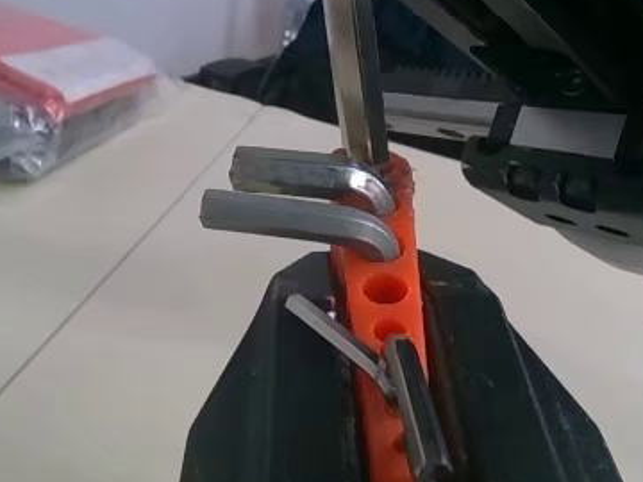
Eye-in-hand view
* **foreground pick, pixel (65, 286) vs pixel (356, 288):** pixel (356, 288)
* **pixel (6, 140) vs the orange hex key holder at (381, 322) depth delta:** 12.4 inches
* **camera-to-pixel (467, 390) distance:** 2.6 inches
* **pixel (8, 227) vs pixel (472, 33) farther:** pixel (8, 227)
* **camera depth of pixel (300, 350):** 2.7 inches
* **the orange hex key holder at (381, 322)–pixel (8, 227) distance:** 14.0 inches
